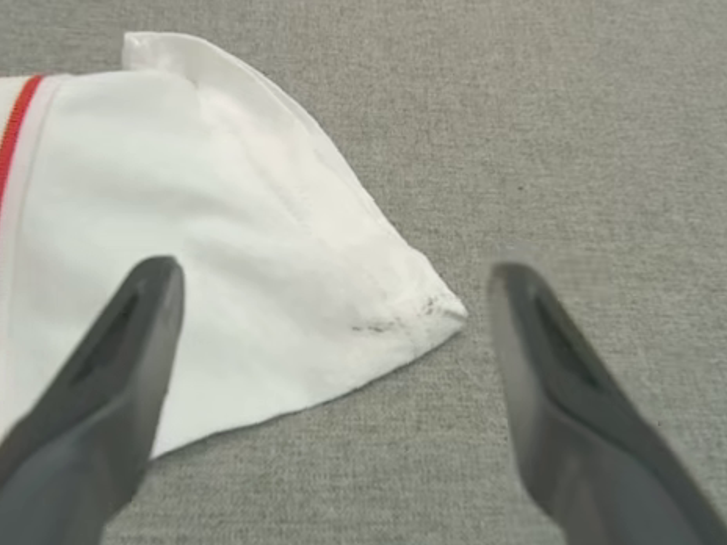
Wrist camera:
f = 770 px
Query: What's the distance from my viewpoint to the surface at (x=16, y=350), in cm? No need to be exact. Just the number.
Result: 18
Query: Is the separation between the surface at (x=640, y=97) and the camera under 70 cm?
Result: yes
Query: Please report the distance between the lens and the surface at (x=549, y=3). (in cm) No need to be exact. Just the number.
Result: 31
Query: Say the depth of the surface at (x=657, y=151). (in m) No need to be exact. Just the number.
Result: 0.26
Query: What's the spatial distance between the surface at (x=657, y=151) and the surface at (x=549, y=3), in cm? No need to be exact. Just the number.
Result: 8
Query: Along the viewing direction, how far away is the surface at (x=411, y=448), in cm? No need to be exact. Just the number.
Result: 19
